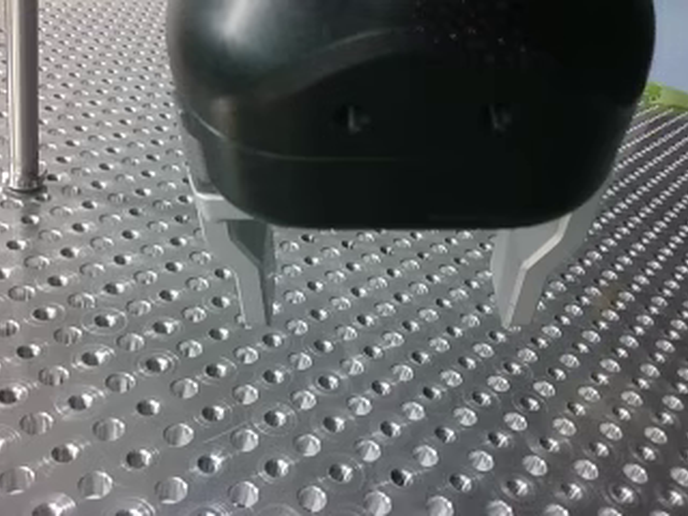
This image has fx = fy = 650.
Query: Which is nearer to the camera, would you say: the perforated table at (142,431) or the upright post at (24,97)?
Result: Pretty sure it's the perforated table.
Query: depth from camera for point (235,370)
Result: Around 0.227 m.
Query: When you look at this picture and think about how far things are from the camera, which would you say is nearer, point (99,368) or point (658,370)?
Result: Point (99,368) is the nearer one.
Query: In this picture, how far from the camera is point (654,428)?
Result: That's 0.258 m.
